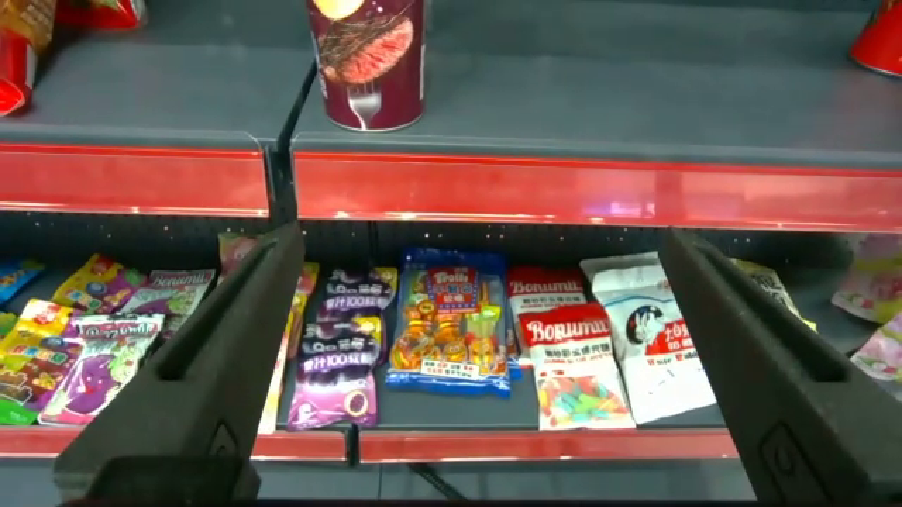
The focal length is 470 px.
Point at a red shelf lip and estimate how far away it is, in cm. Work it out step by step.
Pixel: (355, 185)
Opposite edges: (597, 223), (599, 161)
Apparent size = √((599 − 597)² + (223 − 161)²) = 62 px
True size ≈ 3.7 cm
Depth = focal length × true size ÷ apparent size = 470 × 3.7 ÷ 62 = 28.0 cm
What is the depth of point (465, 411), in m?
0.580
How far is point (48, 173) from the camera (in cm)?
27.5
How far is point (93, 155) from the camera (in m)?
0.272
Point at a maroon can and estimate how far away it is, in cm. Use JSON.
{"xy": [368, 30], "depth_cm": 24.1}
